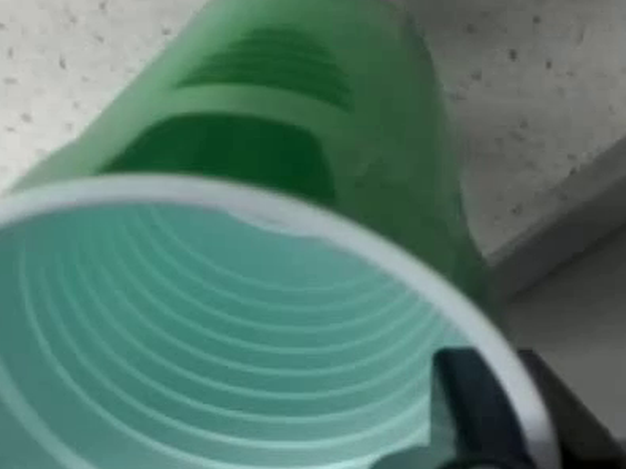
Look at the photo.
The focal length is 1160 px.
From where the picture was taken, the spot at pixel (x=187, y=10) is about 28.1 cm away.
The spot at pixel (x=15, y=127) sits 29.8 cm from the camera.
The z-distance from the camera to the spot at pixel (x=114, y=428) is 19.9 cm.
